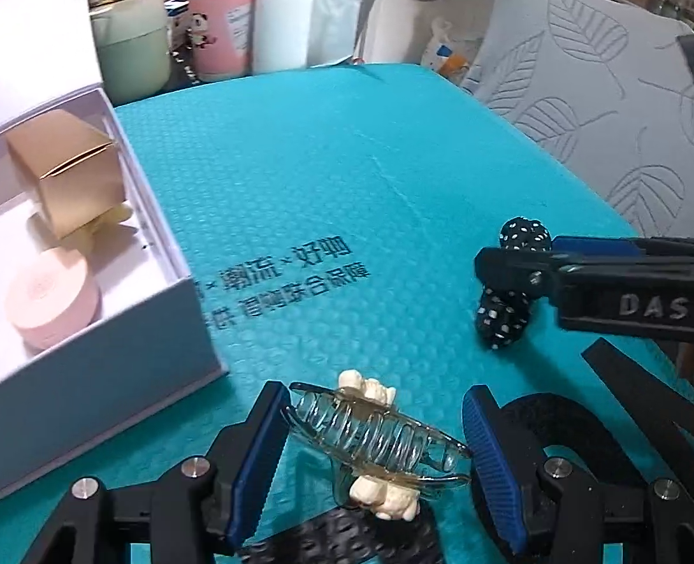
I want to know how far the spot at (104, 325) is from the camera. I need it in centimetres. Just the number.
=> 9.9
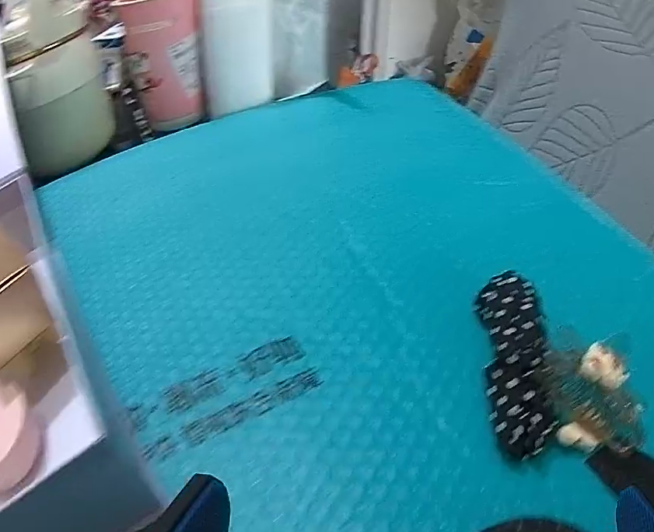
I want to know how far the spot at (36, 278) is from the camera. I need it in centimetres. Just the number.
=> 19.0
